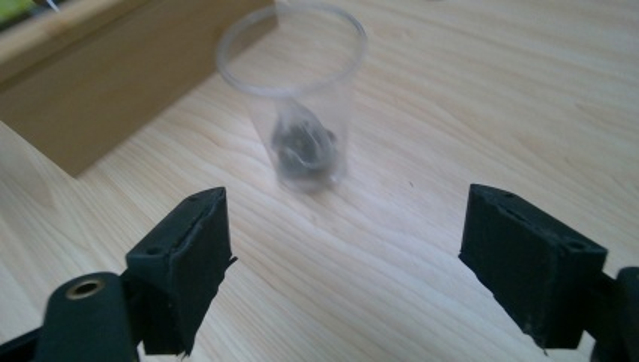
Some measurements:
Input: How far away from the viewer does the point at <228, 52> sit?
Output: Approximately 159 mm
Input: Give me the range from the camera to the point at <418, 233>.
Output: Approximately 195 mm
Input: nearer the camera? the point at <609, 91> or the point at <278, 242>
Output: The point at <278, 242>
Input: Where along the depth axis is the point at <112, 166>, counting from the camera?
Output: Approximately 243 mm
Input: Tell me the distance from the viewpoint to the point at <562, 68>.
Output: Approximately 263 mm
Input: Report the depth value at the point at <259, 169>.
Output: Approximately 231 mm
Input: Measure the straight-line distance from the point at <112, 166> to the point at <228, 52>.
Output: Approximately 148 mm
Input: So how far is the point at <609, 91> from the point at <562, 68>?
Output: Approximately 36 mm
